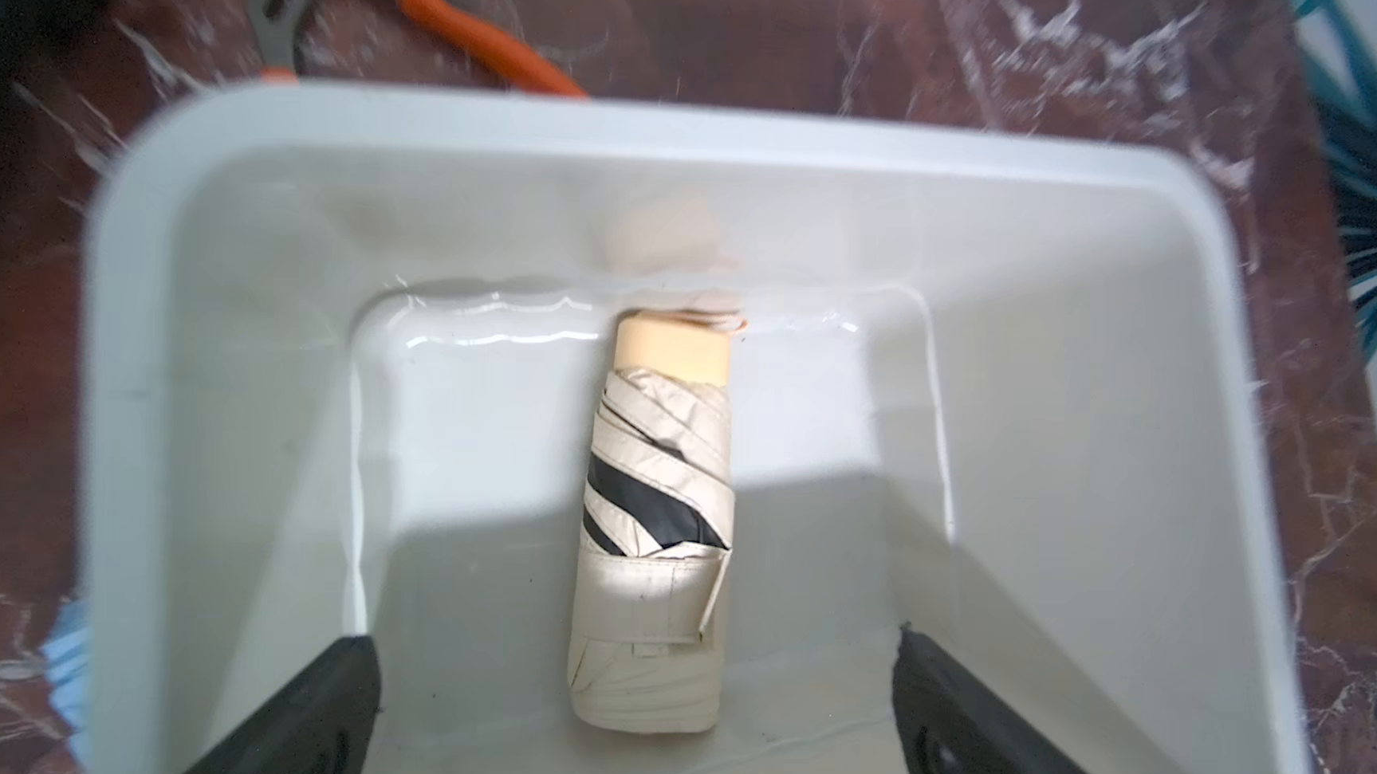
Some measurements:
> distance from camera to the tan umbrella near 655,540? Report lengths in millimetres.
218 mm
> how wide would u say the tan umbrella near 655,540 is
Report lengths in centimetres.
6 cm
